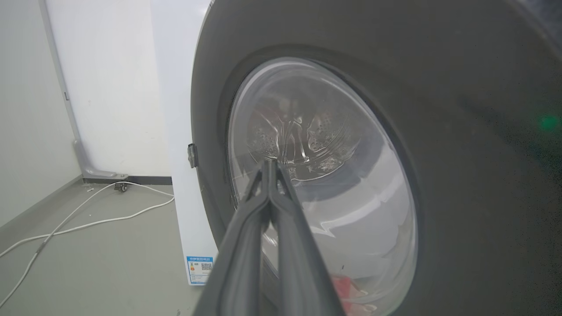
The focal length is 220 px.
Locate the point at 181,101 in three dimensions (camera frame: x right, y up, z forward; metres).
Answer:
(-0.184, 0.097, 0.407)

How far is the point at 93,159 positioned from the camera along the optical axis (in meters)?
1.05

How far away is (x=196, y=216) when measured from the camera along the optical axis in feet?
1.68

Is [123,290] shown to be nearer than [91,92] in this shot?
Yes

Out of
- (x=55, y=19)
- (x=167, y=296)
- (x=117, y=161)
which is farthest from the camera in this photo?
(x=117, y=161)

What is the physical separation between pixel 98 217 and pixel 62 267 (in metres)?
0.25

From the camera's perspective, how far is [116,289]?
2.024ft

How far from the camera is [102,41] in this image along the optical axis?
84.4 centimetres

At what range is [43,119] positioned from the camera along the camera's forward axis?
82.0 cm

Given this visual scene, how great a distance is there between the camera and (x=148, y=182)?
1129mm

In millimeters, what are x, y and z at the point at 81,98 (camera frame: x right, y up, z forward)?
(-880, 245, 929)

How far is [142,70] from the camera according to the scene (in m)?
0.90

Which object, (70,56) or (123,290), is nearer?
(123,290)

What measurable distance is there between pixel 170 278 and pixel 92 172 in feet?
2.54

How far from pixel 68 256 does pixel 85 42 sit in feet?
2.70

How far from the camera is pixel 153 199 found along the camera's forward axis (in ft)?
3.36

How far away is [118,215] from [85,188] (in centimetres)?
34.3

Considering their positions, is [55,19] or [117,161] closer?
[55,19]

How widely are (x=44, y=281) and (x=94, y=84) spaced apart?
76.1cm

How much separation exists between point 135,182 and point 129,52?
0.64 meters

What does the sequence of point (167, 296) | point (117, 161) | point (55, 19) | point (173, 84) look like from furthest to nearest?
1. point (117, 161)
2. point (55, 19)
3. point (167, 296)
4. point (173, 84)

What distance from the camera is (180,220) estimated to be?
51.5 cm

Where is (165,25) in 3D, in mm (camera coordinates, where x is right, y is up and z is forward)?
(-190, 215, 355)
